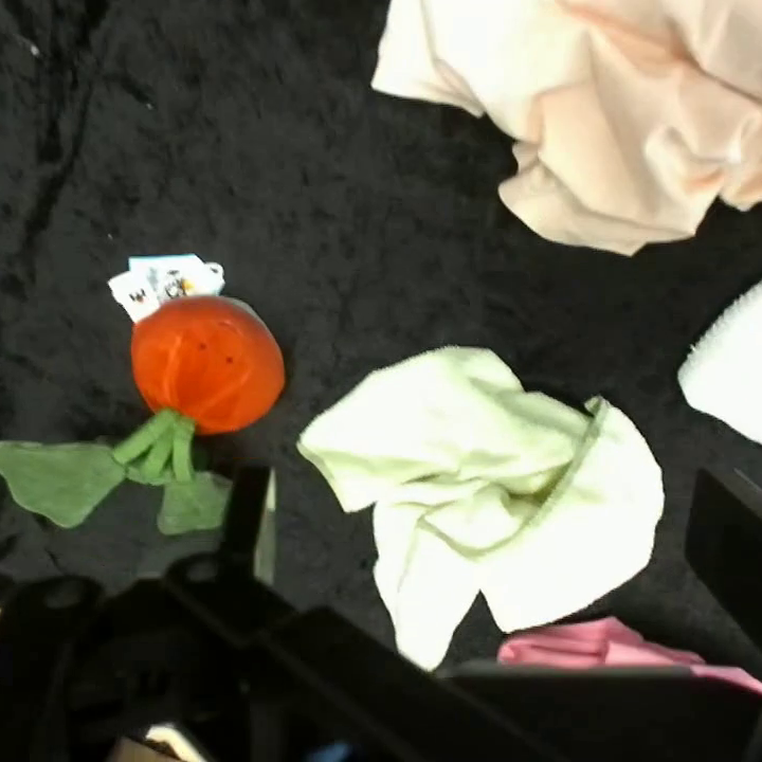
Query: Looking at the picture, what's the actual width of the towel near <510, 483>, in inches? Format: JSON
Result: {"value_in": 6.3}
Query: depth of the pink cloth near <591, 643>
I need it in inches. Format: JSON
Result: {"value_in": 18.9}
